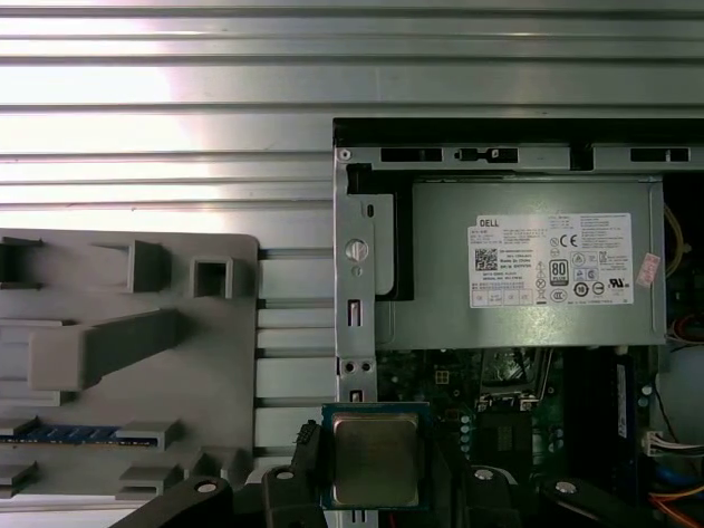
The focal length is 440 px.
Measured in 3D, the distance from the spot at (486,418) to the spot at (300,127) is 274 millimeters.
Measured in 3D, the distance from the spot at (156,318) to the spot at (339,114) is 213 millimeters.
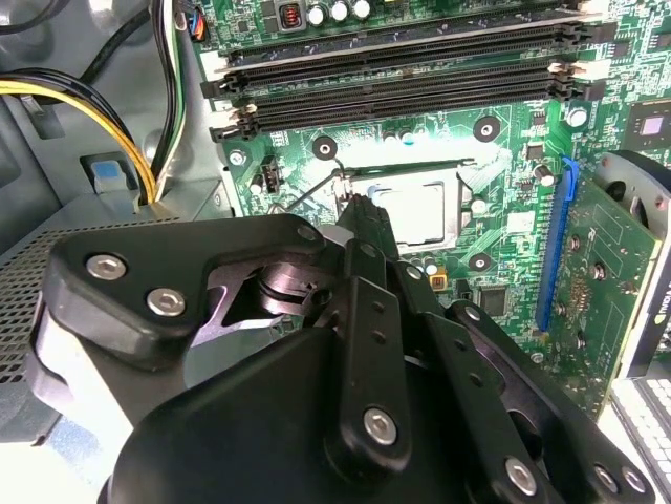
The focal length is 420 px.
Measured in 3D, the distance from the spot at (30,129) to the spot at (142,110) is 64 millimeters.
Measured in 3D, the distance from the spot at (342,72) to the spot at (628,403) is 247 millimeters.
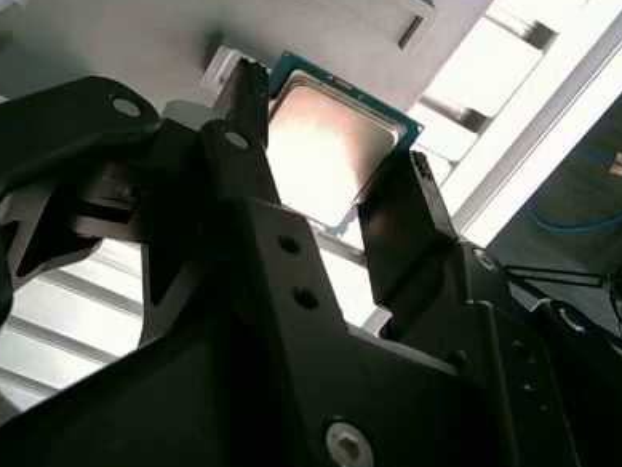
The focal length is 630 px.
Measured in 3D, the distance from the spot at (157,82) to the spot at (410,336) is 158 millimeters.
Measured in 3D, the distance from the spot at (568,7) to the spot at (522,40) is 19 millimeters.
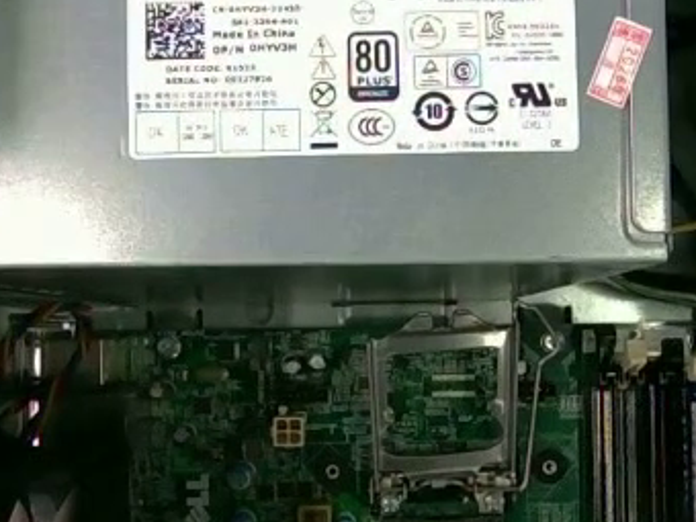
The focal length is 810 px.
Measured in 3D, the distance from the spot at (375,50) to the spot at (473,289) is 89 millimeters.
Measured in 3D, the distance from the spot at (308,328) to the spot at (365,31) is 153 millimeters.
